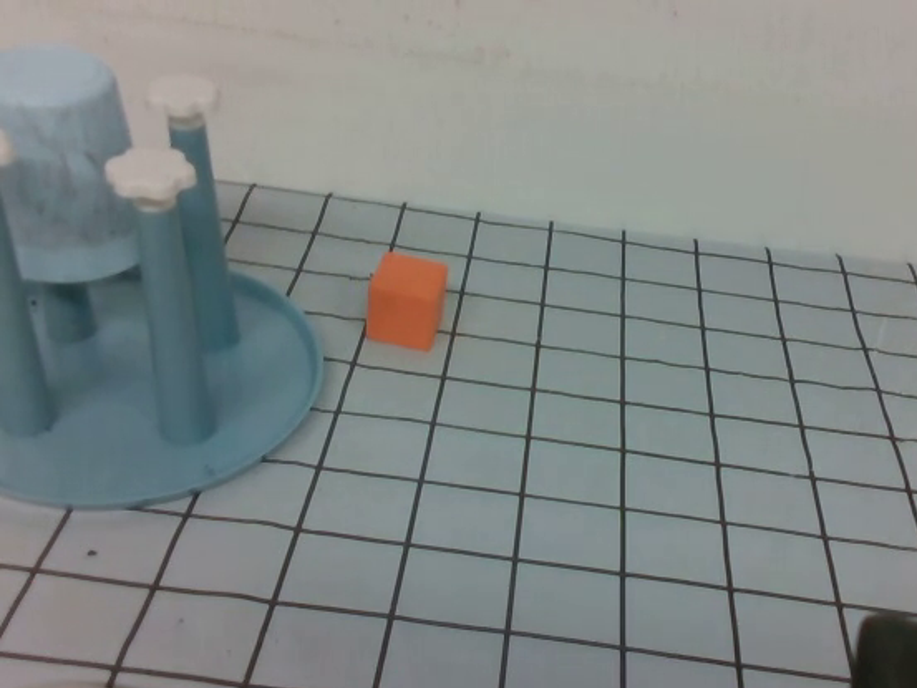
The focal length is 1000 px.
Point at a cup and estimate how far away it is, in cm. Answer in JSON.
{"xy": [65, 163], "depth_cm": 38.8}
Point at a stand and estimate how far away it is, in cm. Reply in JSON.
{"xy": [158, 435], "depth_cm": 44.0}
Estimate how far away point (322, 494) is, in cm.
42.9
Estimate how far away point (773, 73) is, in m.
0.56
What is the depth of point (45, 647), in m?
0.36
